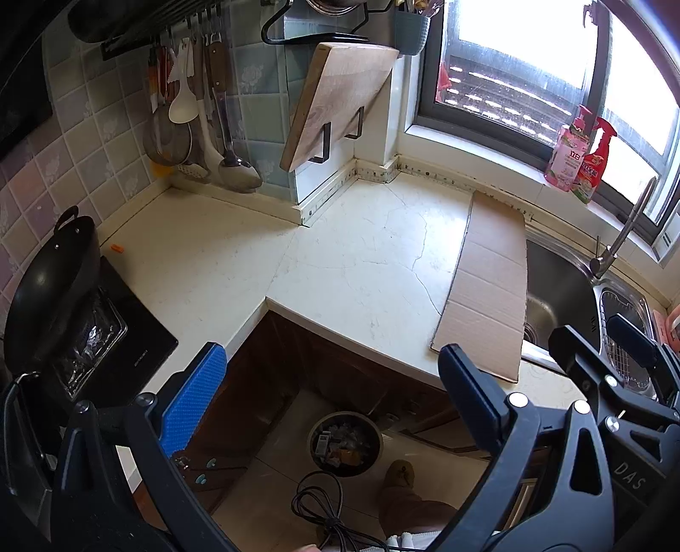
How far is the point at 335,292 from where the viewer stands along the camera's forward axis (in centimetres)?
45.5

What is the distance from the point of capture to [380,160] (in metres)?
0.677

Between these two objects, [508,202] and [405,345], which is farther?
[508,202]

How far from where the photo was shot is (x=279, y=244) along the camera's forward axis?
532mm

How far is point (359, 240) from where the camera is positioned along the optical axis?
0.539 metres

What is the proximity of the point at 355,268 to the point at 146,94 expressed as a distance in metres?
0.740

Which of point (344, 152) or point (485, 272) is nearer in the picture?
point (485, 272)

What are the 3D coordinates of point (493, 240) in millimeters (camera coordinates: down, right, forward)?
(-69, 379, 541)

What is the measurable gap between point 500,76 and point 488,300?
0.740m

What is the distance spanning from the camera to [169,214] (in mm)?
627

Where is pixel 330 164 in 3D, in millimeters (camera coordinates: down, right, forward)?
(-260, -10, 606)

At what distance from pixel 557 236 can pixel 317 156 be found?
75.8 centimetres

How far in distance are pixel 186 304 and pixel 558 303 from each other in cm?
105.6

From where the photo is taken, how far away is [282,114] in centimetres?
40.1

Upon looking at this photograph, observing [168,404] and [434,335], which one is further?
[434,335]

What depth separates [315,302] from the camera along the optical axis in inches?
17.39

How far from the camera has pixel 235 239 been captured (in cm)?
54.9
